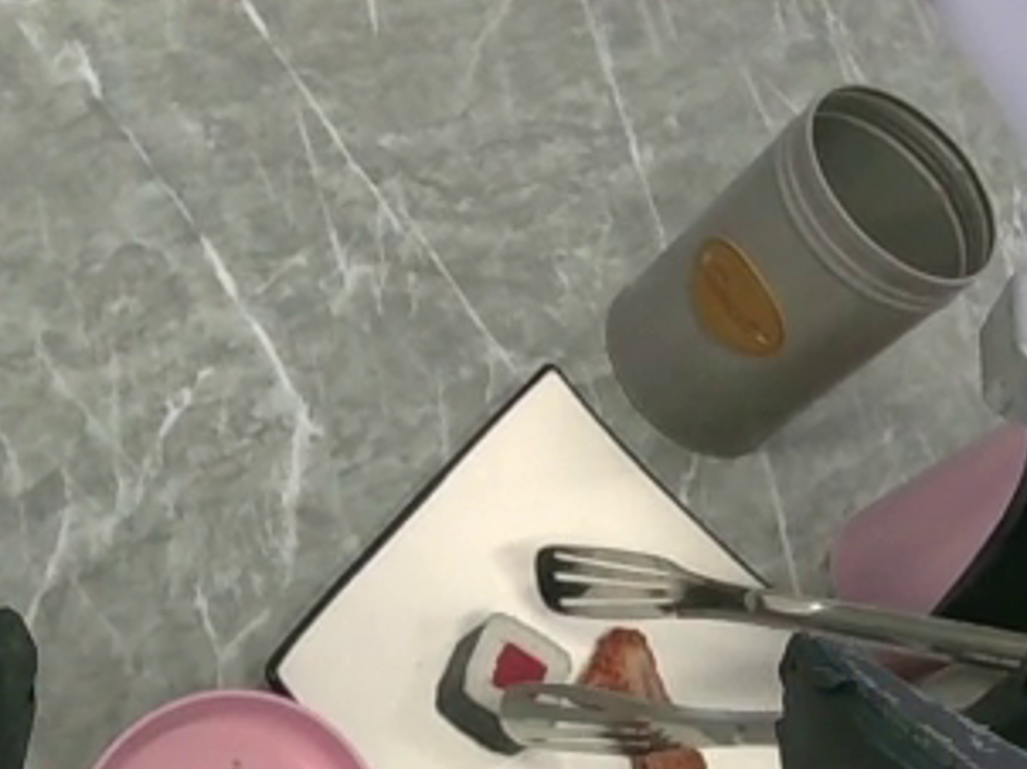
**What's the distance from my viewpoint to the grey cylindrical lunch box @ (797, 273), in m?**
around 0.558 metres

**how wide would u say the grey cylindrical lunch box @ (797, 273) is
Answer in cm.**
around 9.7 centimetres

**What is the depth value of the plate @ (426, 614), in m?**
around 0.534 metres

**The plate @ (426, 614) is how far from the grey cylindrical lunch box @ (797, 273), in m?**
around 0.210 metres

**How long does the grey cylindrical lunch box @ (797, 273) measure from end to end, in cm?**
around 18.7 centimetres

